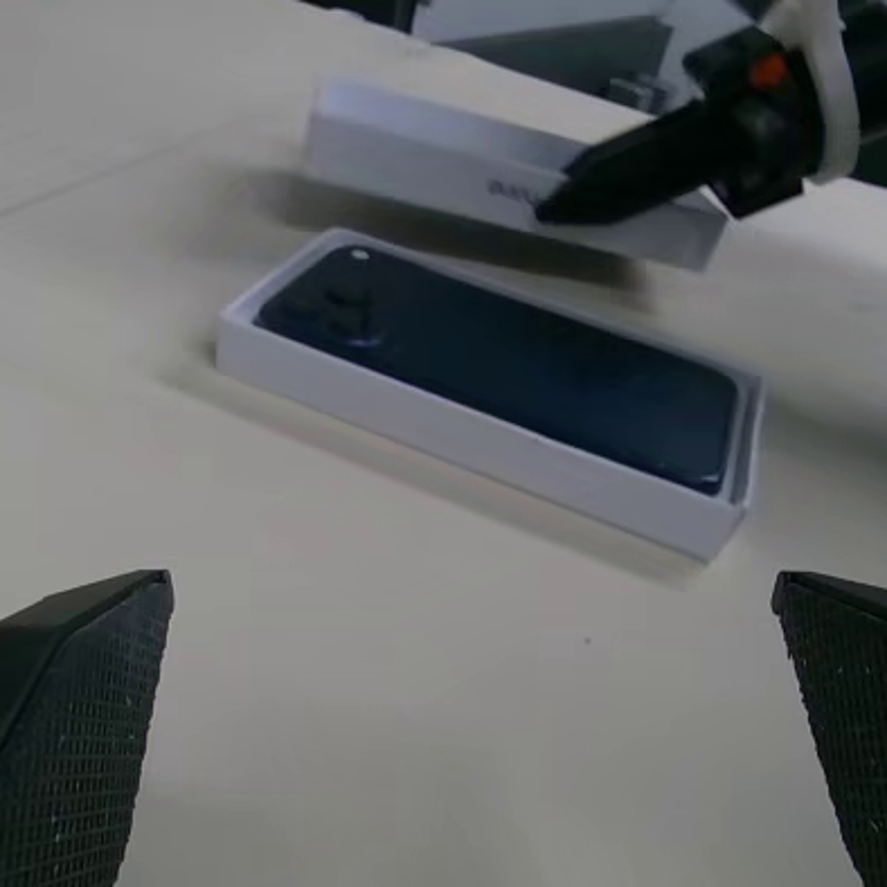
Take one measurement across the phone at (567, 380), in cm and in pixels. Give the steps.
Physical size ~ 15.6 cm
Endpoints: (290, 283), (732, 438)
Size in pixels = sqrt((732 - 290)**2 + (438 - 283)**2) = 468 px
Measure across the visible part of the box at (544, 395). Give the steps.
Physical size ~ 17.2 cm
Endpoints: (258, 284), (755, 477)
Size in pixels = sqrt((755 - 258)**2 + (477 - 284)**2) = 533 px
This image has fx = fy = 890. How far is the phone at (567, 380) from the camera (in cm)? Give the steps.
Depth = focal length * physical size / size in pixels = 890 * 15.6 / 468 = 29.7 cm
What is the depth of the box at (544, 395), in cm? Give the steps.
Depth = focal length * physical size / size in pixels = 890 * 17.2 / 533 = 28.7 cm
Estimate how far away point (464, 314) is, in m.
0.315
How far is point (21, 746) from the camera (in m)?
0.064
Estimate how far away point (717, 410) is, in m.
0.299
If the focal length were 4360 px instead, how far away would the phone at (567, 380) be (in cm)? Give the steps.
Depth = focal length * physical size / size in pixels = 4360 * 15.6 / 468 = 145.3 cm
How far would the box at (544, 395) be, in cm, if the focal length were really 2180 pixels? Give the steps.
Depth = focal length * physical size / size in pixels = 2180 * 17.2 / 533 = 70.3 cm
